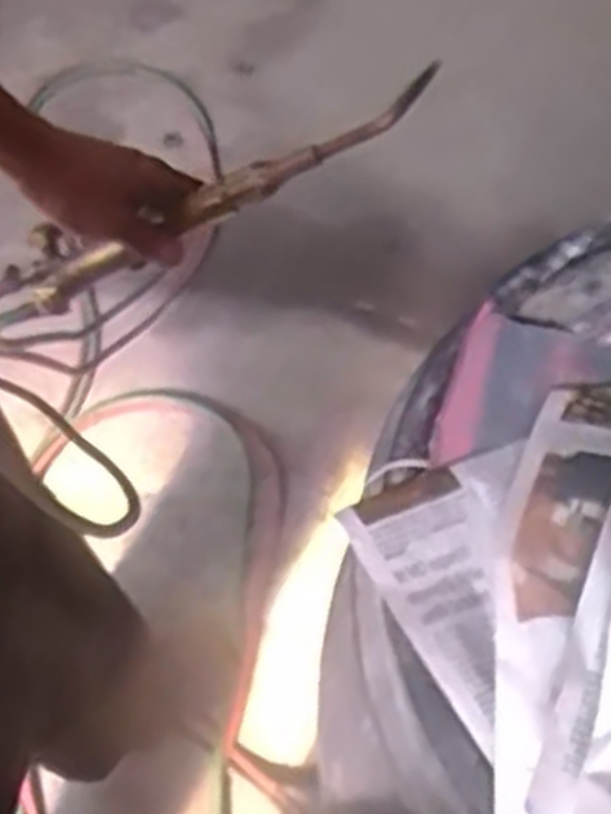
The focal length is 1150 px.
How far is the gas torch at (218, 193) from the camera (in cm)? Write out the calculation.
Opposite edges: (32, 303), (429, 83)
Real span ≈ 30.4 cm
Span in the image = √((429 - 32)² + (303 - 83)²) = 454 px
Distance = focal length · real span / span in the image = 1150 · 30.4 / 454 = 77.0 cm
